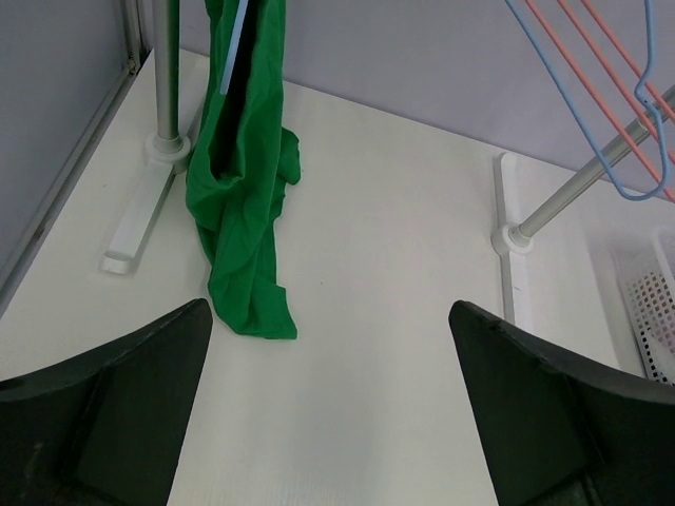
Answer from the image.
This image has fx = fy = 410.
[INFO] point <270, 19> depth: 25.0cm
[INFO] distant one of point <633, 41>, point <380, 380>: point <633, 41>
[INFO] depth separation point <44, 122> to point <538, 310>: 12.7cm
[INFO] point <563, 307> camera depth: 61.4cm
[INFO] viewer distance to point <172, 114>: 47.2cm
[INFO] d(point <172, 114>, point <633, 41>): 64.1cm
